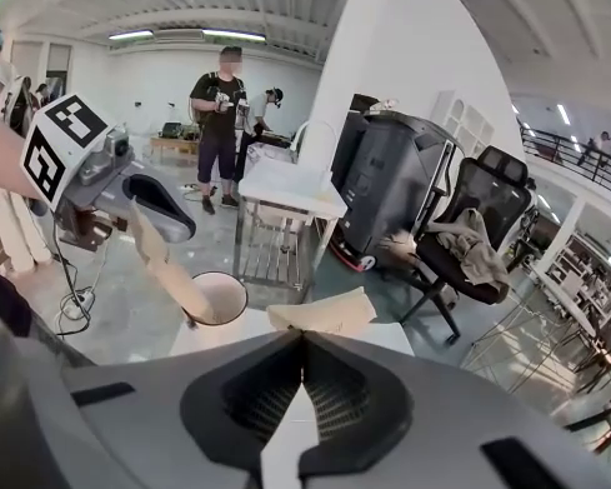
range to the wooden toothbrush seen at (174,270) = 0.14 m
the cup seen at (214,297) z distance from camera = 0.23 m
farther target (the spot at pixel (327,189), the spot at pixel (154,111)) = the spot at pixel (154,111)
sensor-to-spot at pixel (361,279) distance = 1.27 m
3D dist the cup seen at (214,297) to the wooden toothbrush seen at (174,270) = 0.10 m
